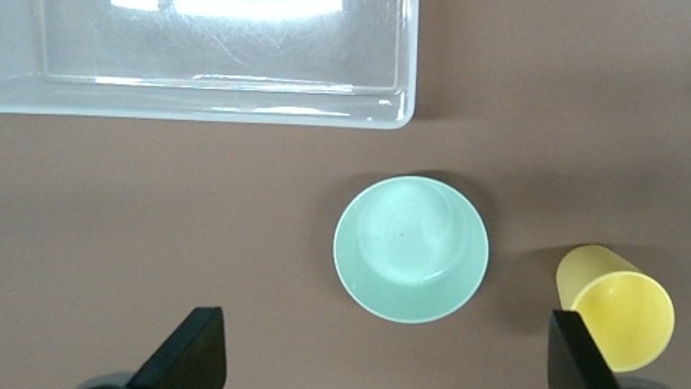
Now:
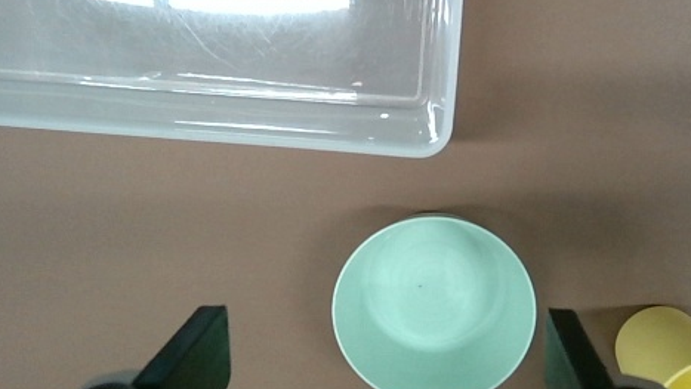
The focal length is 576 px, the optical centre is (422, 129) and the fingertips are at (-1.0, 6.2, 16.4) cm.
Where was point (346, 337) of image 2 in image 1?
[346, 275]
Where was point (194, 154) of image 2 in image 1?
[224, 133]
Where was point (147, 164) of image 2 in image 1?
[186, 145]
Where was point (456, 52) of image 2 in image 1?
[415, 48]
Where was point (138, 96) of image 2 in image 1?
[179, 93]
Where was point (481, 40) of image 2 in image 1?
[442, 41]
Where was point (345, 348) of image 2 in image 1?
[345, 283]
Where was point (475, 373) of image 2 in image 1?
[445, 297]
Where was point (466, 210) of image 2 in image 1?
[435, 174]
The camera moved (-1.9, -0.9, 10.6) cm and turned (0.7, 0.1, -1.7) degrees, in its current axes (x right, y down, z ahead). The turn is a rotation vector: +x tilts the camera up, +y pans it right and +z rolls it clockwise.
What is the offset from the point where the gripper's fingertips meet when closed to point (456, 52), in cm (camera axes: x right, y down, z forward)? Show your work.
In image 1: (415, 48)
Lens distortion: small
Corrected for the turn = (415, 48) rotated by (-0.7, -0.1, 1.7) degrees = (416, 55)
Parallax in x = 416 − 456 = -40 px
Pixels from centre = 416 − 422 = -6 px
Depth = (focal length × move right − pixels from centre × move ahead) ÷ parallax = (576 × (-1.9) − (-6) × 10.6) ÷ (-40) = (-1094.4 − (-63.6)) ÷ (-40) = -1030.8 ÷ (-40) = 25.8 cm
Right of the camera = (x − centre x) × depth ÷ focal length = (456 − 422) × 25.8 ÷ 576 = 1.5 cm
Down from the camera = (y − centre y) × depth ÷ focal length = (52 − 129) × 25.8 ÷ 576 = -3.4 cm
Offset = (right, down, depth) − fingertips = (1.5, -3.4, 25.8) − (-1.0, 6.2, 16.4) = (2.5, -9.6, 9.4) cm
Between the fingers? no
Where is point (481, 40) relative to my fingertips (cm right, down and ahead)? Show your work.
In image 1: (442, 41)
Lens distortion: small
Corrected for the turn = (442, 41) rotated by (-0.7, -0.1, 1.7) degrees = (443, 49)
Parallax in x = 443 − 481 = -38 px
Pixels from centre = 443 − 422 = 21 px
Depth = (focal length × move right − pixels from centre × move ahead) ÷ parallax = (576 × (-1.9) − 21 × 10.6) ÷ (-38) = (-1094.4 − 222.6) ÷ (-38) = -1317 ÷ (-38) = 34.7 cm
Right of the camera = (x − centre x) × depth ÷ focal length = (481 − 422) × 34.7 ÷ 576 = 3.6 cm
Down from the camera = (y − centre y) × depth ÷ focal length = (40 − 129) × 34.7 ÷ 576 = -5.4 cm
Offset = (right, down, depth) − fingertips = (3.6, -5.4, 34.7) − (-1.0, 6.2, 16.4) = (4.6, -11.6, 18.3) cm
Between the fingers? no
